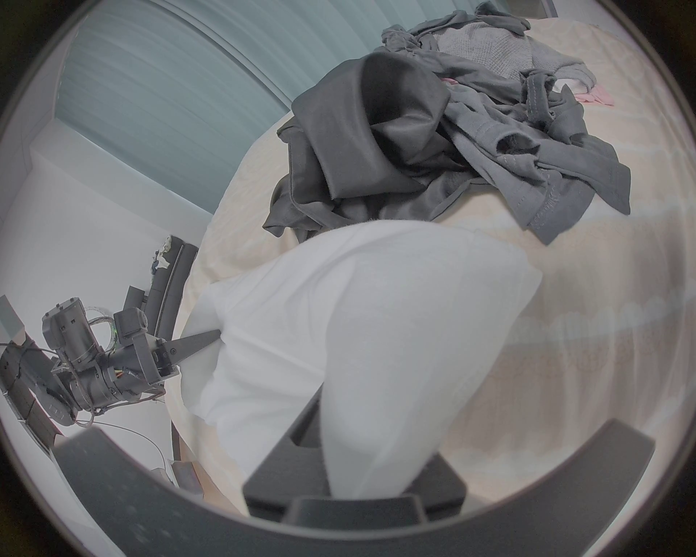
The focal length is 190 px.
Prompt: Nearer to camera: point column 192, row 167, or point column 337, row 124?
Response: Point column 337, row 124, it seems.

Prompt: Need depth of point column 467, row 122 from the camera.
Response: 87 millimeters, roughly.

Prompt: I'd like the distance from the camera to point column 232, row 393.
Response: Around 193 millimeters.

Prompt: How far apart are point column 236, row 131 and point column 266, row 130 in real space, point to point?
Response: ~264 millimeters

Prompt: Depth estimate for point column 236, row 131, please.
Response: Roughly 1118 millimeters.

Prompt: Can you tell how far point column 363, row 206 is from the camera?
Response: About 142 millimeters.

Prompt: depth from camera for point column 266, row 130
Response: Approximately 1152 millimeters.

